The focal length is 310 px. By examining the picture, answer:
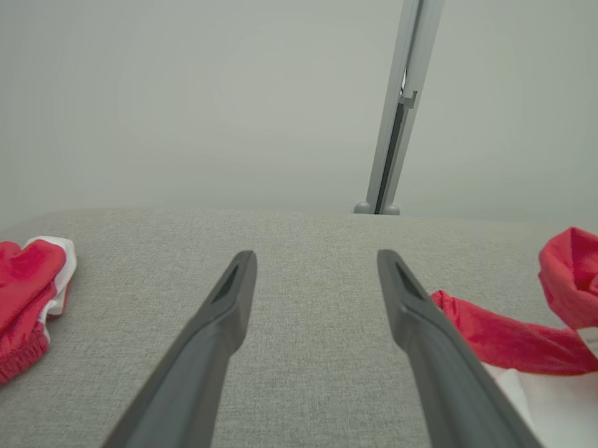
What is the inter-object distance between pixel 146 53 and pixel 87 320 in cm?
56.0

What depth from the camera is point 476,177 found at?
71.9 centimetres

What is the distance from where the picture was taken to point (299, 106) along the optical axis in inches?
25.72

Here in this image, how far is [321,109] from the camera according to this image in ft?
2.16

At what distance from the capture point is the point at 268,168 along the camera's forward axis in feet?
2.36

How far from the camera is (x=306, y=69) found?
620 mm

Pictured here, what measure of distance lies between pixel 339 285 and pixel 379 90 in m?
0.51

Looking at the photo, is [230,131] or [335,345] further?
[230,131]

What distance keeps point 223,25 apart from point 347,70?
9.79 inches

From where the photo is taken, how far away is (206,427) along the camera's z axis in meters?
0.06

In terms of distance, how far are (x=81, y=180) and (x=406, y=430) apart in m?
0.82

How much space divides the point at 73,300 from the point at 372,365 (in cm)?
24.1

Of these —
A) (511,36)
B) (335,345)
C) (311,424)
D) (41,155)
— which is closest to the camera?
(311,424)

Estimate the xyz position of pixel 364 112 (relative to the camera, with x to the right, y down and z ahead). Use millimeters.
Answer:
(142, -241, 659)

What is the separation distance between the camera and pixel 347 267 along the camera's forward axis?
0.991 ft

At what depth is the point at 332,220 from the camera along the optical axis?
0.41 metres

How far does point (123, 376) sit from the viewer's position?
0.19 metres

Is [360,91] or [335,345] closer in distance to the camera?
[335,345]

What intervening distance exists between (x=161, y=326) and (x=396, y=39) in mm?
641

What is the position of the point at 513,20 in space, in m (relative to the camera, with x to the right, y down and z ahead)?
(0.418, -0.401, 0.559)

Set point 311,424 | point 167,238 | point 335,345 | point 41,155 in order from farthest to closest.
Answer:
point 41,155, point 167,238, point 335,345, point 311,424

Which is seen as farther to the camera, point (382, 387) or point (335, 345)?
point (335, 345)

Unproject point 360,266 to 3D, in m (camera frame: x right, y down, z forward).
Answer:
(0.064, 0.044, 0.305)
